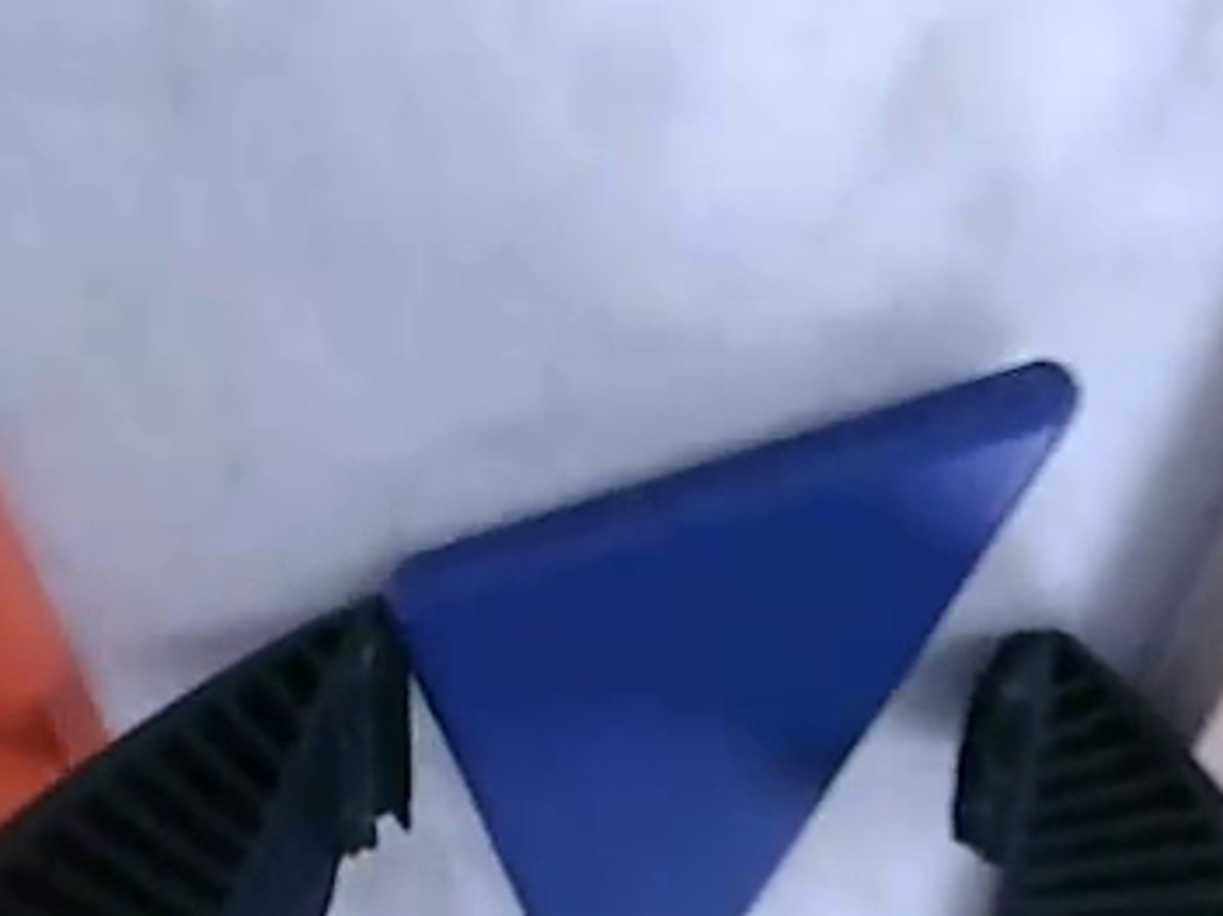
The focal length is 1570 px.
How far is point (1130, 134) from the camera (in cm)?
9.8
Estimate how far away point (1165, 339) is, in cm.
10.3
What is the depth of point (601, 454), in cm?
10.8
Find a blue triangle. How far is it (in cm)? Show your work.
Location: (660, 663)
Edge pixels: (522, 523), (856, 744)
Size in the image = sqrt((856 - 522)^2 + (744 - 523)^2) = 400 px
Actual size ≈ 2.9 cm
Depth = focal length * actual size / size in the image = 1570 * 2.9 / 400 = 11.4 cm
